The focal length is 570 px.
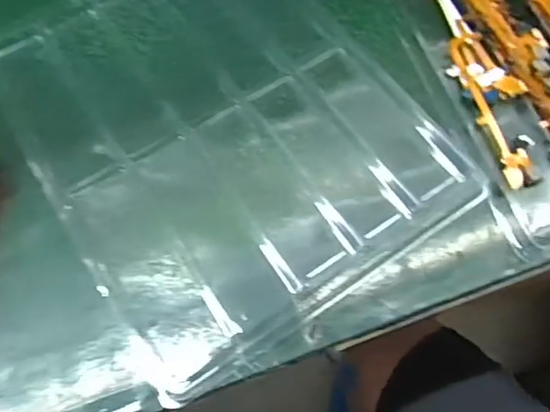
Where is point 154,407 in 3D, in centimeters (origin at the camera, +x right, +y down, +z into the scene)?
(-6.1, 10.1, 29.6)

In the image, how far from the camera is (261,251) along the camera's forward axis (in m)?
0.33

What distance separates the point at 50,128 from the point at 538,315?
89.5cm

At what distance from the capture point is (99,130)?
1.157 feet

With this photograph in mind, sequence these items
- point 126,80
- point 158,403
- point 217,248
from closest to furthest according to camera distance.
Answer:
1. point 158,403
2. point 217,248
3. point 126,80

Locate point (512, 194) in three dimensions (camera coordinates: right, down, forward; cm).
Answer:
(13.9, -0.8, 35.4)

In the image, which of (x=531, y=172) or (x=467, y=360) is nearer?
(x=531, y=172)

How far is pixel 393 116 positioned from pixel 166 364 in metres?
0.20

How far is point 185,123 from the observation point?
1.180ft

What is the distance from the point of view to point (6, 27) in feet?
1.25

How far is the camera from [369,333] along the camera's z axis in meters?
0.33

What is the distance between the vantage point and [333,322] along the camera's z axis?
0.32 meters

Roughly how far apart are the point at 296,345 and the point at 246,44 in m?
0.21

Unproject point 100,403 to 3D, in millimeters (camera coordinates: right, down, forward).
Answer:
(-89, 100, 297)

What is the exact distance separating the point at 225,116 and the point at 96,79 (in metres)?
0.09

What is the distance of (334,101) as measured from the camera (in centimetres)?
37.7

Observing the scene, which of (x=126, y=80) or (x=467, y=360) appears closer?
(x=126, y=80)

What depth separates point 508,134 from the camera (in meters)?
0.37

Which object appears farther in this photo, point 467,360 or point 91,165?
point 467,360

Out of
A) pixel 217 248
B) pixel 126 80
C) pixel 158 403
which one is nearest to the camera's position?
pixel 158 403

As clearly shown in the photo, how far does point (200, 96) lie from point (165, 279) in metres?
0.12

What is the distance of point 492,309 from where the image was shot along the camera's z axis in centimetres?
103.4

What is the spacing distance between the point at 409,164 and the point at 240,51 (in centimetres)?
13.7
